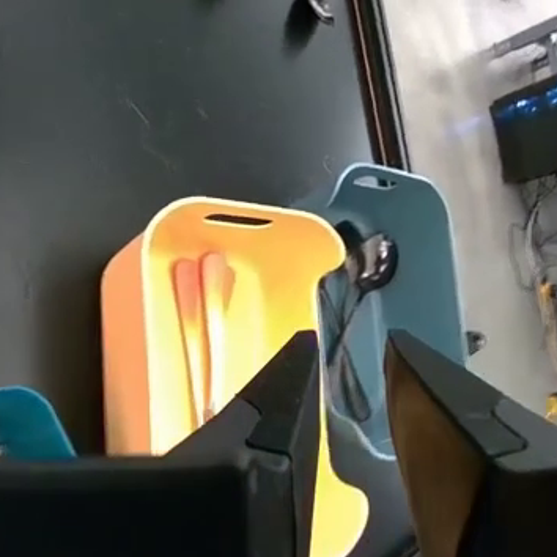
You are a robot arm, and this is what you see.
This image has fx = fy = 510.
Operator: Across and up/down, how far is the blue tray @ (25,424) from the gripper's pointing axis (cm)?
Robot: Left by 13.4 cm and down by 8.3 cm
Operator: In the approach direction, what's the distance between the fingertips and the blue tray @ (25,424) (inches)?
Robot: 3.6 in
